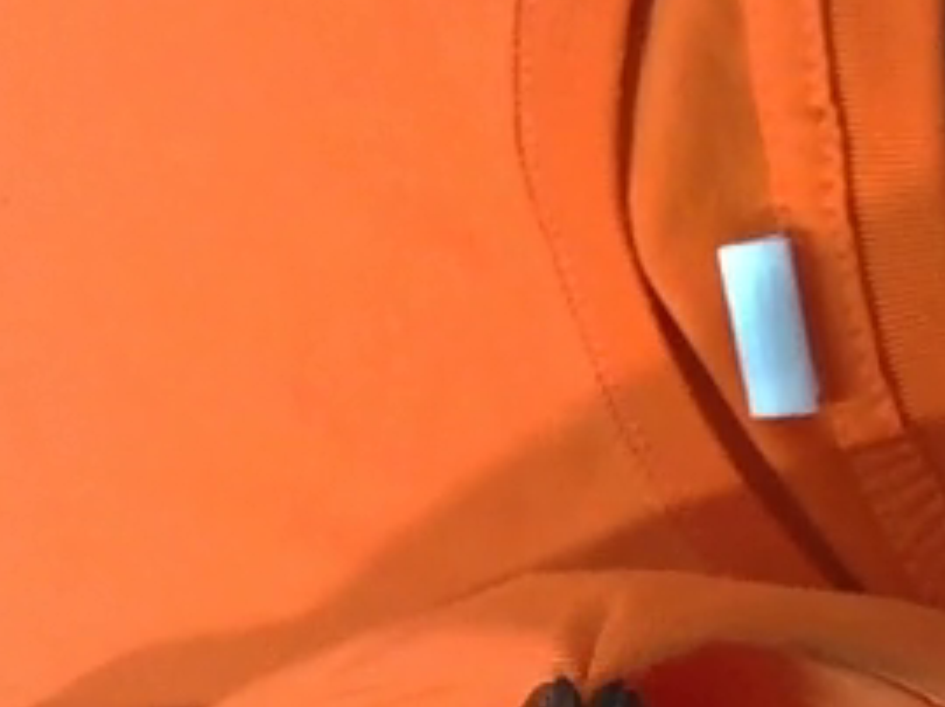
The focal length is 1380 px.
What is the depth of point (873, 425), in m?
0.207
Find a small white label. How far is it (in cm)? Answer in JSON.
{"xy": [754, 271], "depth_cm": 20.2}
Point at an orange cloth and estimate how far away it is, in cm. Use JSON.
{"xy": [124, 183], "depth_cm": 27.3}
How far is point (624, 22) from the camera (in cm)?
20.0
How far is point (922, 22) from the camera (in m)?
0.182
